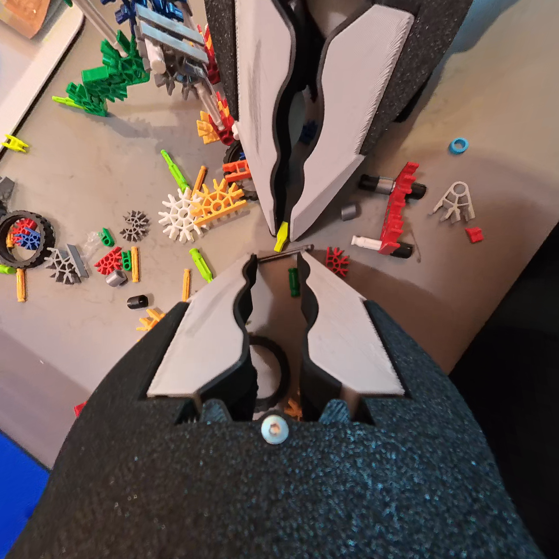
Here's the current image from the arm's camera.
The point at (235, 97) is at a depth of eleven centimetres.
The nearer to the camera, of the point at (335, 383) and the point at (98, 202), is the point at (335, 383).
From the point at (235, 97) to the point at (101, 311) it is sixteen centimetres.
From the lens, the point at (46, 232) is about seventeen centimetres away.
The depth of the point at (493, 98) is fifteen centimetres.
Measured from the camera, the point at (148, 255) is seventeen centimetres away.
